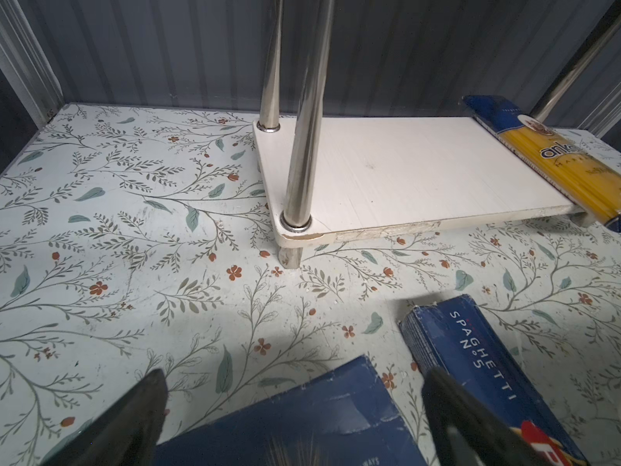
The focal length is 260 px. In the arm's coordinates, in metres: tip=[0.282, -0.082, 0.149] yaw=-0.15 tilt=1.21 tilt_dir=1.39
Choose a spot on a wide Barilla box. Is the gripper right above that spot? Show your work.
Wide Barilla box: pixel (285, 423)
Going straight down, the gripper lands at: (281, 421)
Gap right in the image ≈ 0.002 m
Gap up in the image ≈ -0.001 m
Image right, in the arm's axes = (cos(yaw), sin(yaw)) = (cos(-0.15), sin(-0.15)) = (0.989, -0.149)
Image up, in the arm's axes = (-sin(yaw), cos(yaw)) = (0.149, 0.989)
Move = gap right × image right + gap up × image up = 0.002 × (0.989, -0.149) + (-0.001) × (0.149, 0.989) = (0.002, -0.001) m
Target = tip + move = (0.282, -0.082) + (0.002, -0.001) = (0.284, -0.083) m
Distance to move = √(0.002² + (-0.001)²) = 0.002 m
Lined up (within 0.02 m)? 0.002 < 0.02, so yes
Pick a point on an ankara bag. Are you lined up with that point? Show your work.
Ankara bag: pixel (567, 161)
Going straight down, the gripper lands at: (281, 421)
Gap right in the image ≈ 0.352 m
Gap up in the image ≈ 0.255 m
Image right, in the arm's axes = (cos(yaw), sin(yaw)) = (cos(-0.15), sin(-0.15)) = (0.989, -0.149)
Image up, in the arm's axes = (-sin(yaw), cos(yaw)) = (0.149, 0.989)
Move = gap right × image right + gap up × image up = 0.352 × (0.989, -0.149) + 0.255 × (0.149, 0.989) = (0.386, 0.200) m
Target = tip + move = (0.282, -0.082) + (0.386, 0.200) = (0.668, 0.118) m
Distance to move = √(0.386² + 0.200²) = 0.435 m
Lined up (within 0.02 m)? 0.435 ≥ 0.02, so no
